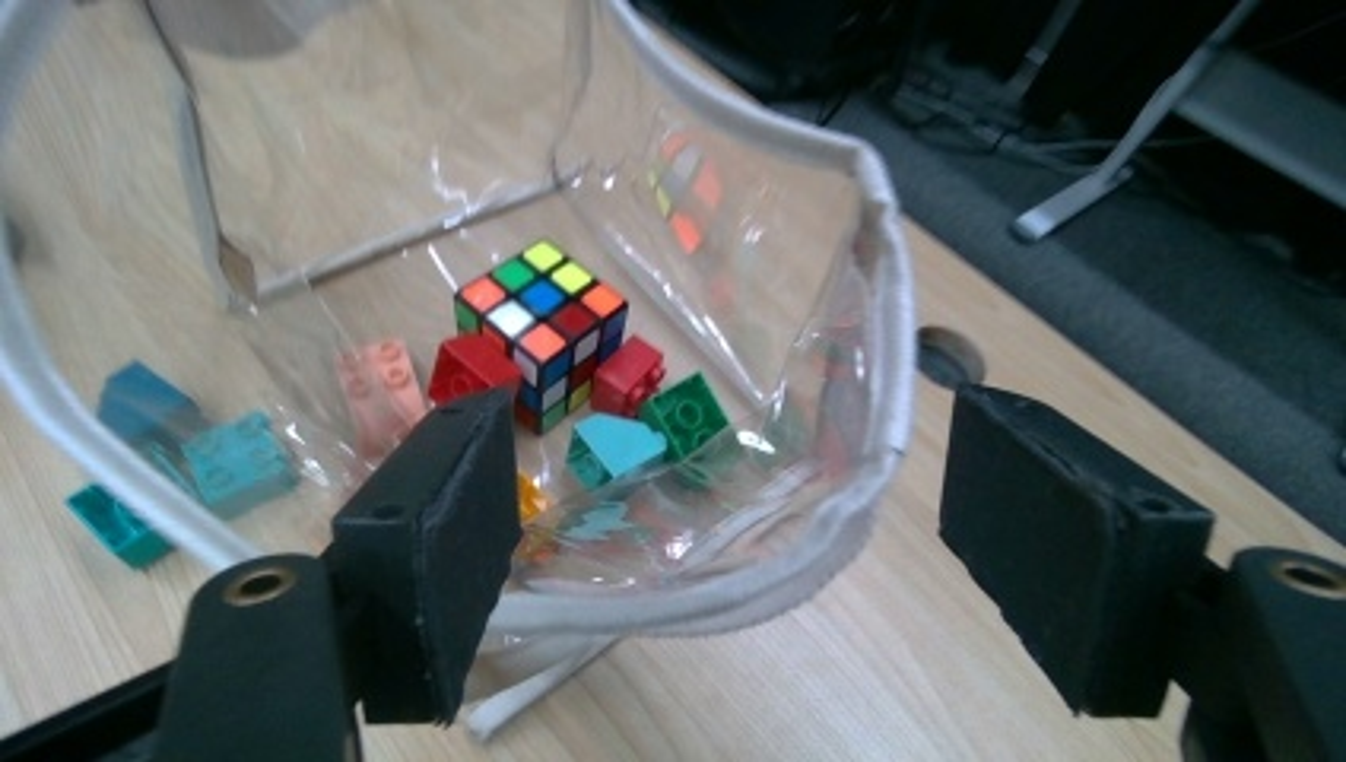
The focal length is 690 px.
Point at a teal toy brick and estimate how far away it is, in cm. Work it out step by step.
Pixel: (239, 468)
Opposite edges: (219, 426), (257, 502)
Size in the image = sqrt((257 - 219)**2 + (502 - 426)**2) = 85 px
Actual size ~ 3.6 cm
Depth = focal length * actual size / size in the image = 690 * 3.6 / 85 = 29.2 cm
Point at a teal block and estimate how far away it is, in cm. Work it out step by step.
Pixel: (138, 554)
Opposite edges: (79, 488), (151, 560)
Size in the image = sqrt((151 - 79)**2 + (560 - 488)**2) = 102 px
Actual size ~ 3.7 cm
Depth = focal length * actual size / size in the image = 690 * 3.7 / 102 = 25.0 cm
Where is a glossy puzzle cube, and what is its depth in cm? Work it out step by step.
Pixel: (547, 312)
Opposite edges: (507, 261), (589, 386)
Size in the image = sqrt((589 - 507)**2 + (386 - 261)**2) = 149 px
Actual size ~ 6.8 cm
Depth = focal length * actual size / size in the image = 690 * 6.8 / 149 = 31.5 cm
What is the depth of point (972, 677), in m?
0.30
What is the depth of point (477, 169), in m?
0.43
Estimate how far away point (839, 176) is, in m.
0.17
